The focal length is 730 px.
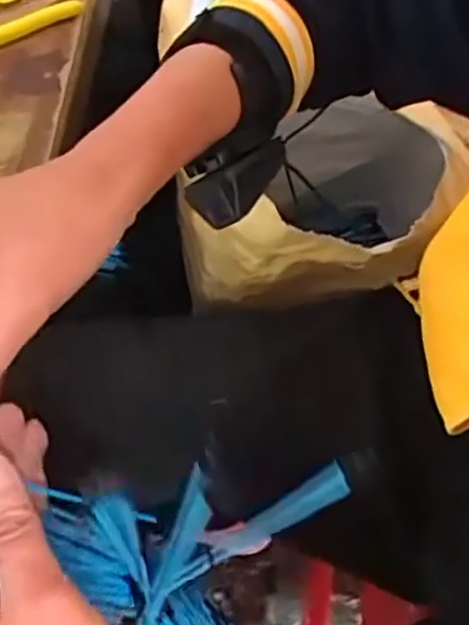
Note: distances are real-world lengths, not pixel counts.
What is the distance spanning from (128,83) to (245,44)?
589 mm

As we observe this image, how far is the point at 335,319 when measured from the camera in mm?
520

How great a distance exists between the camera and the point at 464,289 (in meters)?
0.308

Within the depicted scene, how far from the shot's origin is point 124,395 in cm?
47.8

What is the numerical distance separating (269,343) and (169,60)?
0.742 feet

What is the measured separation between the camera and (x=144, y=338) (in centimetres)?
52.1

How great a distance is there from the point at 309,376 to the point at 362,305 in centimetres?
7.1

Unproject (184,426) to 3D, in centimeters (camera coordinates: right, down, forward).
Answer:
(-3.3, 7.1, 47.6)

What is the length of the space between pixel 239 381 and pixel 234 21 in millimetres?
237

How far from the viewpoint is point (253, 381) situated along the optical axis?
0.493 metres

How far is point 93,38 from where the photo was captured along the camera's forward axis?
53.3cm

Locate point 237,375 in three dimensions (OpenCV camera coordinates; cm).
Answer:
(0.0, 4.0, 49.4)

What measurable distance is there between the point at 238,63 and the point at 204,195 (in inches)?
2.68

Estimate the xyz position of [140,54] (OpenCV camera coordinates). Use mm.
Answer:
(-118, -327, 881)

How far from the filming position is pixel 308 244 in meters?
0.484

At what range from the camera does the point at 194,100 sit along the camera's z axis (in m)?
0.320

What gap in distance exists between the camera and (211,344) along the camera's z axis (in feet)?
1.680
